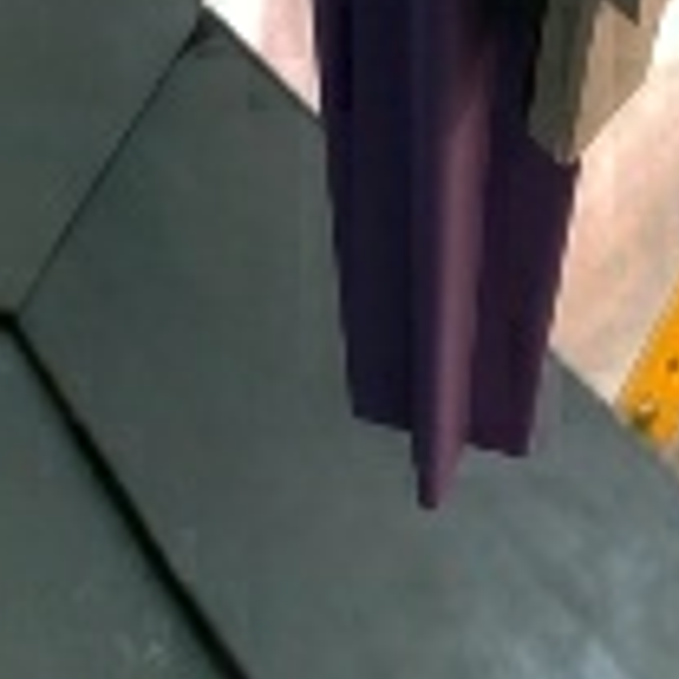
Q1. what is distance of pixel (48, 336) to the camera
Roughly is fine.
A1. approx. 0.54 metres

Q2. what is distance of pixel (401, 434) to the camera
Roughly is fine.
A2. approx. 0.50 metres

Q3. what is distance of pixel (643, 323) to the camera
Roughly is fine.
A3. approx. 0.58 metres

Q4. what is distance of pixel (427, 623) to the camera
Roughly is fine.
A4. approx. 0.45 metres

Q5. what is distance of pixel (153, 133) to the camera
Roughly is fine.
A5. approx. 0.62 metres

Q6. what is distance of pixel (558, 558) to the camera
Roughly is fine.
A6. approx. 0.47 metres

